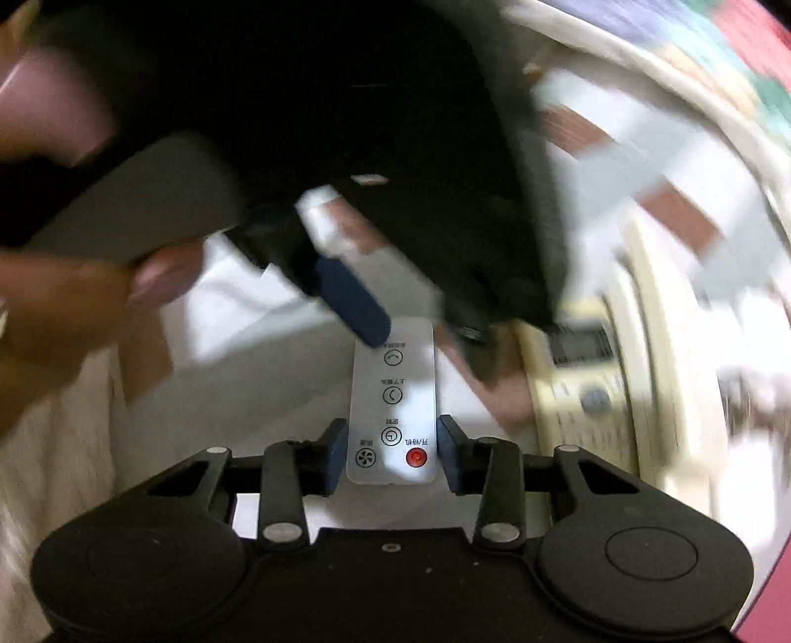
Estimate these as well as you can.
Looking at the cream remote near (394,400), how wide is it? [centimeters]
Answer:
About 3.9 cm.
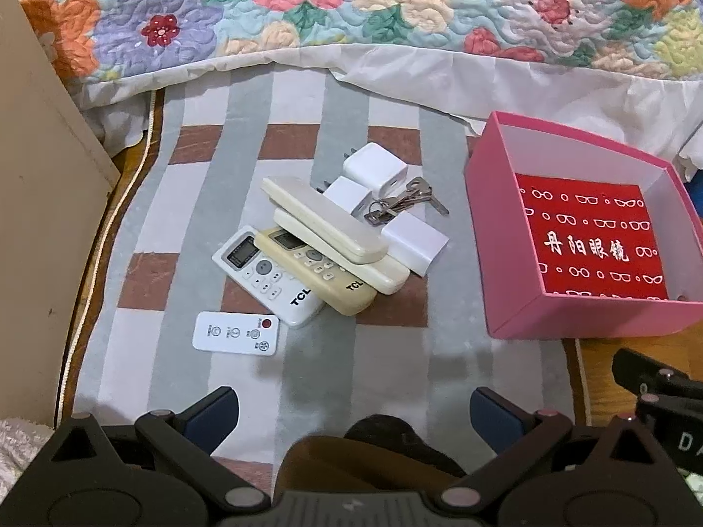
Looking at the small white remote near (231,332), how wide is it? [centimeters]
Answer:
About 3.9 cm.
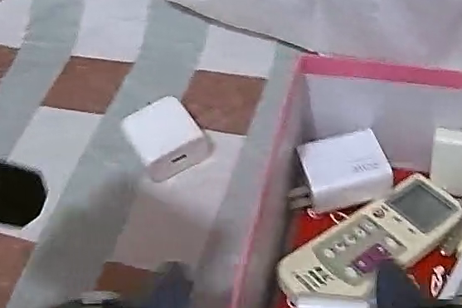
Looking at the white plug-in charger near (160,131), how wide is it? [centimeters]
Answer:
About 5.3 cm.
